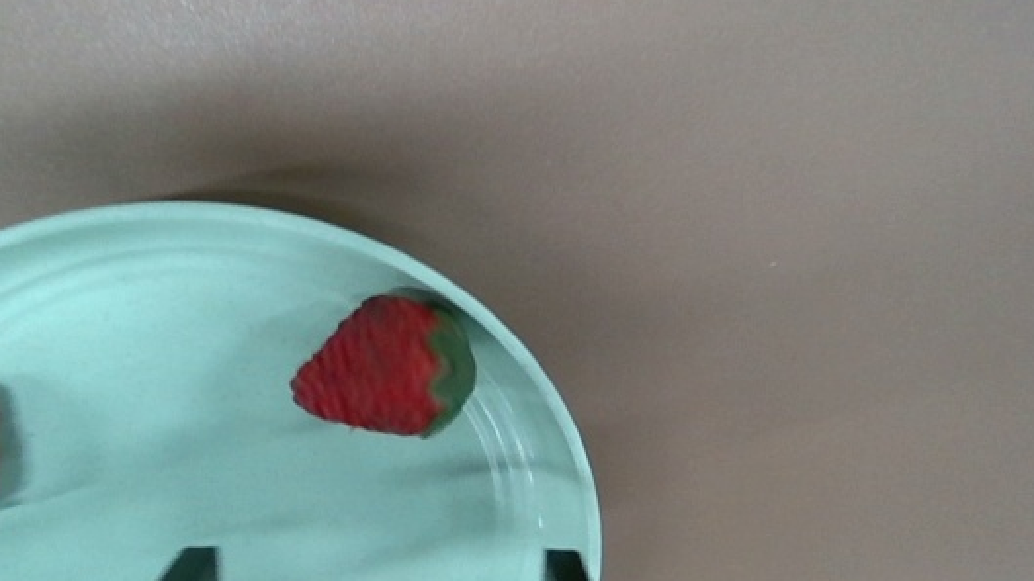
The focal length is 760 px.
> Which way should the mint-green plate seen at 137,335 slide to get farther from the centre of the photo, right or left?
left
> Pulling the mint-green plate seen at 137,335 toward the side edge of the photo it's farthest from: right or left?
right
